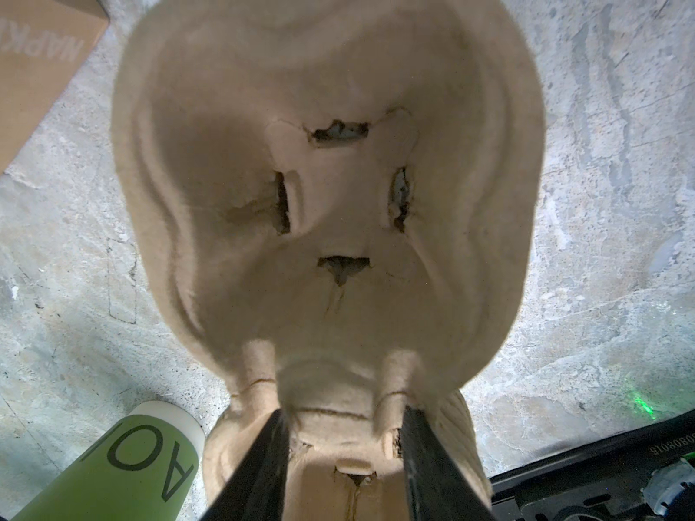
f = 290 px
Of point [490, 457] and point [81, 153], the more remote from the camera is point [490, 457].
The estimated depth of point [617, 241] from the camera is 139 millimetres.
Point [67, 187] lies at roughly 161 millimetres from the camera.
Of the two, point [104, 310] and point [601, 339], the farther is point [104, 310].
